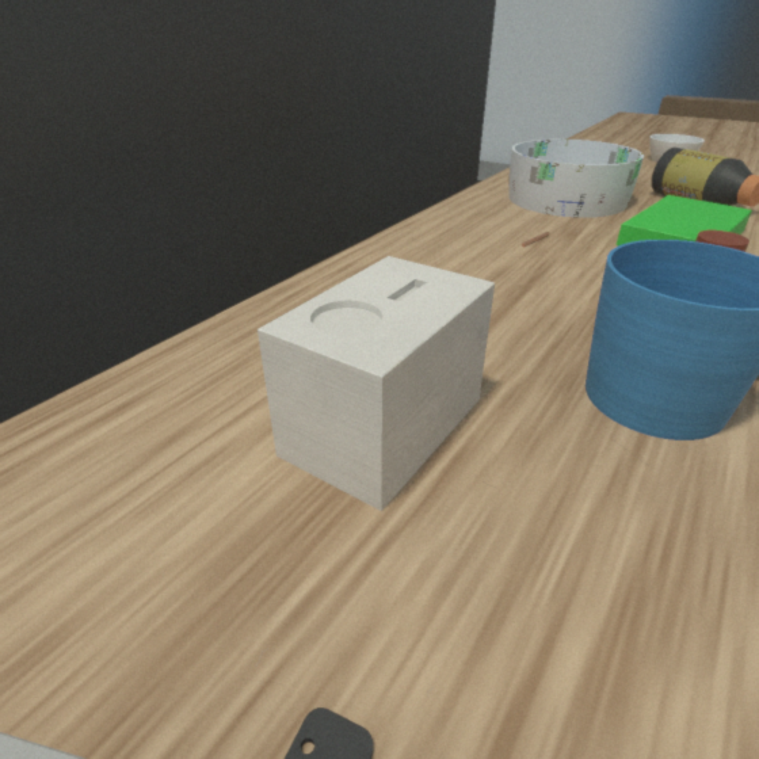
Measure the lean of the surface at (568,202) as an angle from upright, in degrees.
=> 6
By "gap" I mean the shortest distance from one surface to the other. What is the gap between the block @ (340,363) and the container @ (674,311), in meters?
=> 0.056
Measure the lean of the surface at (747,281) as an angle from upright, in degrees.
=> 3
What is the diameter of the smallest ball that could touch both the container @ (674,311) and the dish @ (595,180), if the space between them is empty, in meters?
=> 0.285
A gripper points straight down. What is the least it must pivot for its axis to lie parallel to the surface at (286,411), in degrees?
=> 0
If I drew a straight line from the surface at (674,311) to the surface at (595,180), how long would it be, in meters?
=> 0.368
